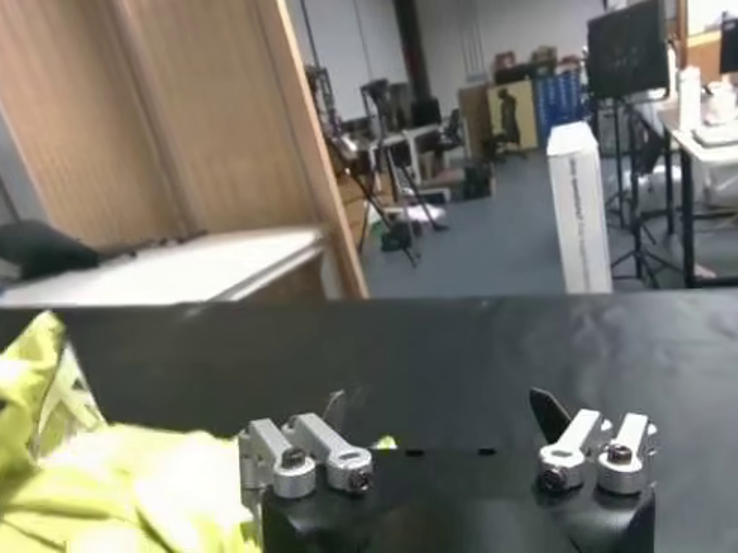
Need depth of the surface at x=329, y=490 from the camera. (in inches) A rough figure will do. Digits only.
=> 6
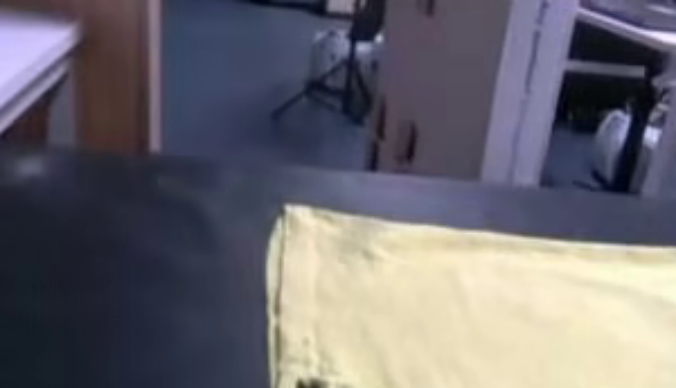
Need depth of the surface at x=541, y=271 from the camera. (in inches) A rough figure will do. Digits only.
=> 18
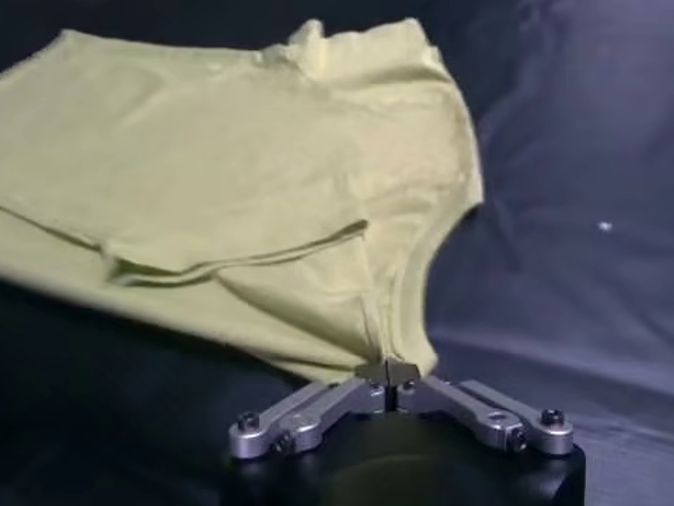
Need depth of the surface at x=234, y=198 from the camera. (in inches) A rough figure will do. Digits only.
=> 15
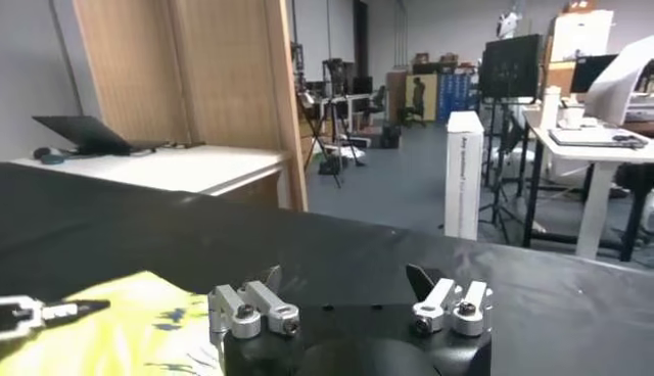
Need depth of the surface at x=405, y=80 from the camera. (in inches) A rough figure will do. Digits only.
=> 251
